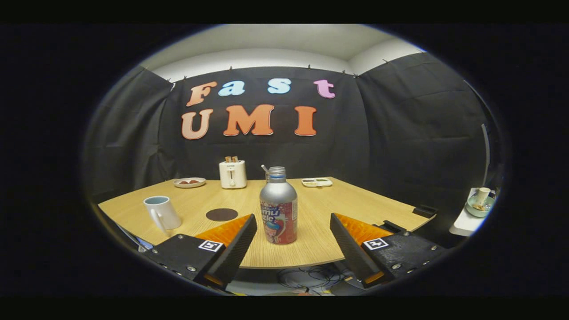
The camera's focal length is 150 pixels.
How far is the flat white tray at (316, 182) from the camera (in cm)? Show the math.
Physical size ≈ 16.9 cm
Edge pixels: (301, 182), (332, 182)
Apparent size = 332 - 301 = 31 px
Depth = focal length × physical size / apparent size = 150 × 16.9 / 31 = 81.8 cm
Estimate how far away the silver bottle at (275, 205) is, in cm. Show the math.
Physical size ≈ 6.4 cm
Edge pixels: (260, 205), (297, 205)
Apparent size = 297 - 260 = 37 px
Depth = focal length × physical size / apparent size = 150 × 6.4 / 37 = 25.9 cm
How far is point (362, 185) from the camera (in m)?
1.03
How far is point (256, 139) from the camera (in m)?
0.97
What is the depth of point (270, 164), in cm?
100.8
